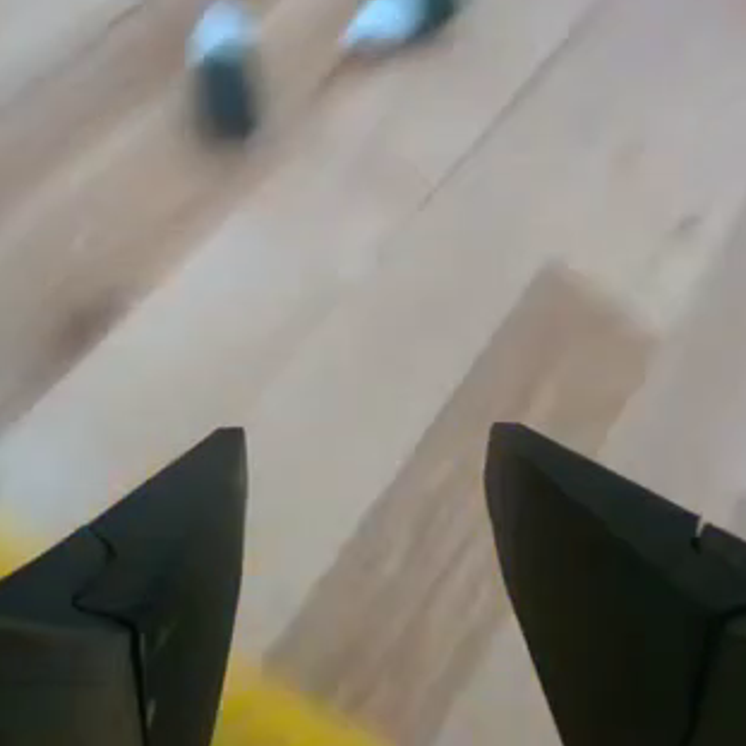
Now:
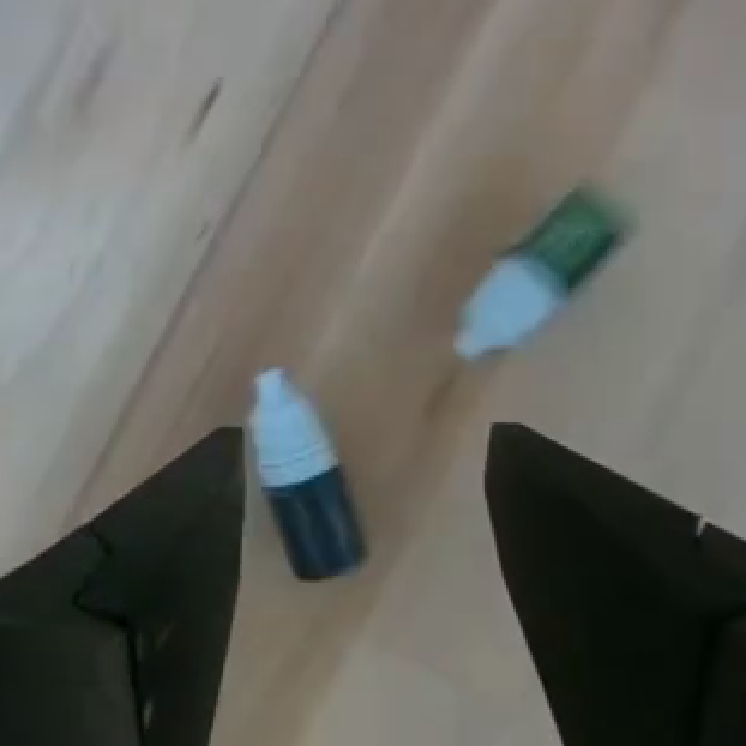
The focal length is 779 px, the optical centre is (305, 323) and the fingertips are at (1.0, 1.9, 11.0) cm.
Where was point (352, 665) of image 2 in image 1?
[233, 229]
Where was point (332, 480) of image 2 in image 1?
[250, 59]
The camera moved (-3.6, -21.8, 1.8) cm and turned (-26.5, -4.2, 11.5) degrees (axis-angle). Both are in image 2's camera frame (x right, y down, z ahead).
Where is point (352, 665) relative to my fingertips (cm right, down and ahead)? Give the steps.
Match in image 1: (233, 229)
Lens distortion: small
With the camera's turn undone = (233, 229) rotated by (26.5, 4.2, -11.5) degrees = (222, -171)
Disparity in y = -171 - 665 = -836 px
Pixels from centre = -171 - 323 = -494 px
Depth = (focal length * move down - pixels from centre * move ahead) / disparity = (779 * (-21.8) - (-494) * 1.8) / (-836) = (-16982.2 - (-889.2)) / (-836) = -16093 / (-836) = 19.2 cm
Right of the camera = (x - centre x) * depth / focal length = (352 - 305) * 19.2 / 779 = 1.2 cm
Down from the camera = (y - centre y) * depth / focal length = (665 - 323) * 19.2 / 779 = 8.4 cm
From the fingertips = (right, down, depth) - fingertips = (1.2, 8.4, 19.2) - (1.0, 1.9, 11.0) = (0.2, 6.5, 8.2) cm
Would closing now pinch that exact spot? no
